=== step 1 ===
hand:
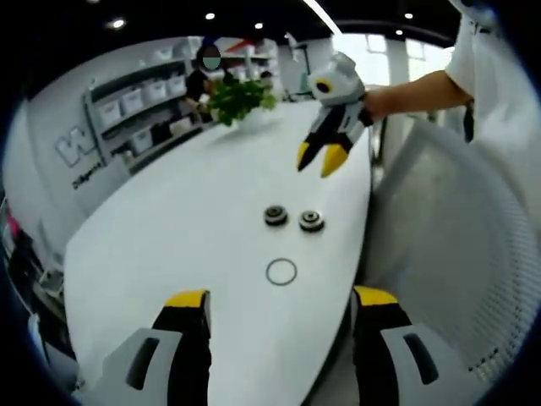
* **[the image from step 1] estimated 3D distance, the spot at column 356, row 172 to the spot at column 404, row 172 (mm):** 164
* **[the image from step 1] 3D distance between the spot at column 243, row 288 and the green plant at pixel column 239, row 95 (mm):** 809
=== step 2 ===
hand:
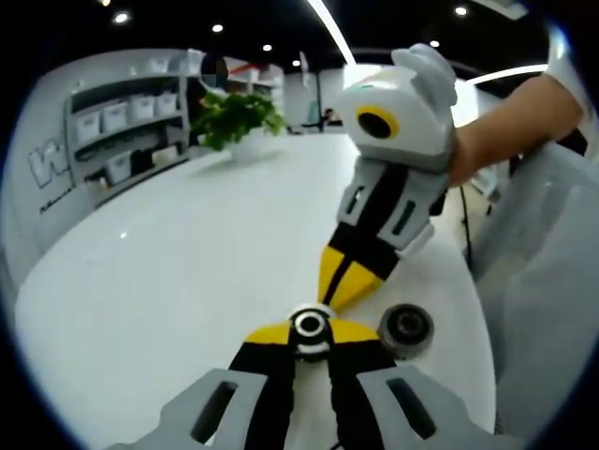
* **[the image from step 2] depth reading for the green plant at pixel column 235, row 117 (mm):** 567
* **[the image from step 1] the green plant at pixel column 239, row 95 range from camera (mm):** 710
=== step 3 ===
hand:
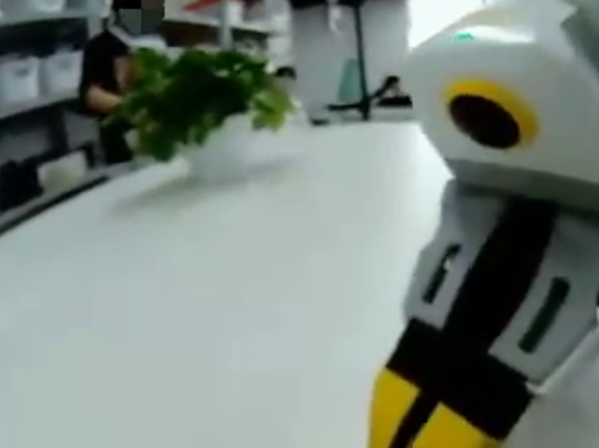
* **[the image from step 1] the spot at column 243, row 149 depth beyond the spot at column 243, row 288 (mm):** 448
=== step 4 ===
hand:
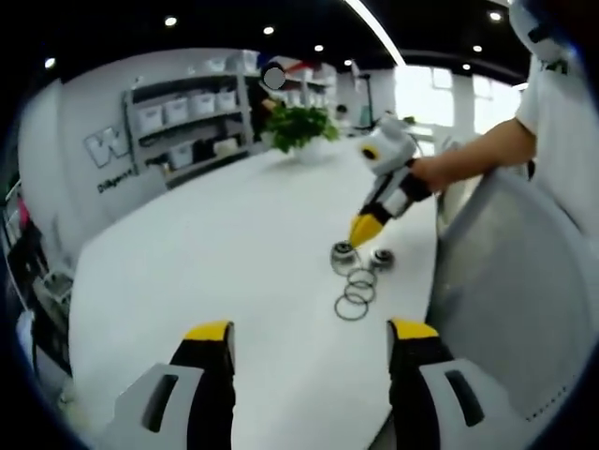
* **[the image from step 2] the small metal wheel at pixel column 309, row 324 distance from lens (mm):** 121
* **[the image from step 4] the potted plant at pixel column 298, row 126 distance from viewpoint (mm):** 788
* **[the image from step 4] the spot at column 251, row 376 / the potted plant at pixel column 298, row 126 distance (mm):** 870
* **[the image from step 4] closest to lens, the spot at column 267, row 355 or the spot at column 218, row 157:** spot at column 267, row 355
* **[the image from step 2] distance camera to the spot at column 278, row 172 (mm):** 527
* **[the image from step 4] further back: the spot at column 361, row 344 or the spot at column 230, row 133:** spot at column 230, row 133
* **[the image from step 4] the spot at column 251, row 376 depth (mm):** 171
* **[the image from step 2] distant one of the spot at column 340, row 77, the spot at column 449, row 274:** spot at column 340, row 77
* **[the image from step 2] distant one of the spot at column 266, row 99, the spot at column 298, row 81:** spot at column 298, row 81
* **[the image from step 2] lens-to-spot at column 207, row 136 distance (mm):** 624
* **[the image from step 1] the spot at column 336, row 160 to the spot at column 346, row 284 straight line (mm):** 165
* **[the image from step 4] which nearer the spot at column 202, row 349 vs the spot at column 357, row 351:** spot at column 202, row 349
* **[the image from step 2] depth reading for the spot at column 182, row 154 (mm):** 1962
